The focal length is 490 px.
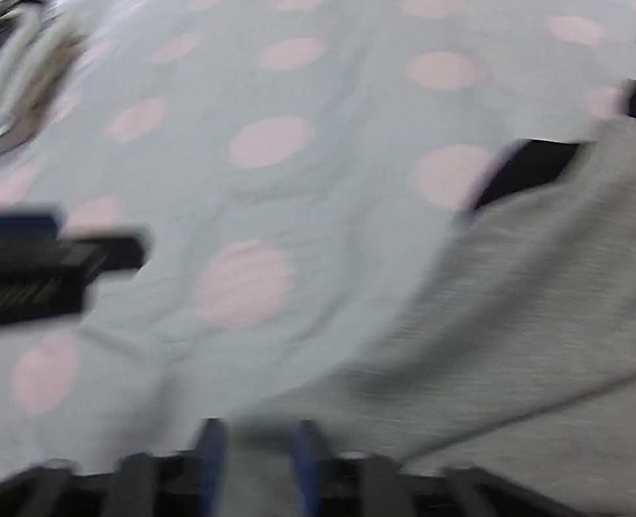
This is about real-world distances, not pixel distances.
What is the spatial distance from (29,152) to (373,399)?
52.6cm

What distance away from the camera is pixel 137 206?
1.381 ft

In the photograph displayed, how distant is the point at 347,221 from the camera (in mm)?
357

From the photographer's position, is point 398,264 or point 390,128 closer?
point 398,264

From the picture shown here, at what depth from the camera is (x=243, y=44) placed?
556 mm

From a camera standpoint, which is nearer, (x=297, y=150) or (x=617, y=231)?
(x=617, y=231)

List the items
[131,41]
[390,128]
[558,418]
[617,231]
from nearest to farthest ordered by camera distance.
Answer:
[558,418], [617,231], [390,128], [131,41]

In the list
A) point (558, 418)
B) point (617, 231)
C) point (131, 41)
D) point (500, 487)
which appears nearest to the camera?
point (500, 487)

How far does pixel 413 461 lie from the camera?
25.1 centimetres

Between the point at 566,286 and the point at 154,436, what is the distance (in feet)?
0.942

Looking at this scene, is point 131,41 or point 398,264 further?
point 131,41

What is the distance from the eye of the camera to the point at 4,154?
556mm

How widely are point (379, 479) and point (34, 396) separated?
0.348m

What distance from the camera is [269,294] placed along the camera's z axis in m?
0.335

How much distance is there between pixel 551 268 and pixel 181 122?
374mm

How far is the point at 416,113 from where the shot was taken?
0.414 meters

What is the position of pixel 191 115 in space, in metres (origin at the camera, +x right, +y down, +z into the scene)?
(-0.128, -0.151, 0.486)

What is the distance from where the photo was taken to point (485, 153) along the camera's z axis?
372 millimetres

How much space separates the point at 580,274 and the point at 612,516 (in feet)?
0.503

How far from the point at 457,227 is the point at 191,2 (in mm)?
599

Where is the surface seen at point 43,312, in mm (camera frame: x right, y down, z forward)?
(-77, 14, 123)

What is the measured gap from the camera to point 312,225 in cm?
36.2

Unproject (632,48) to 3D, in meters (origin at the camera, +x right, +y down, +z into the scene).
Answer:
(0.355, -0.244, 0.430)
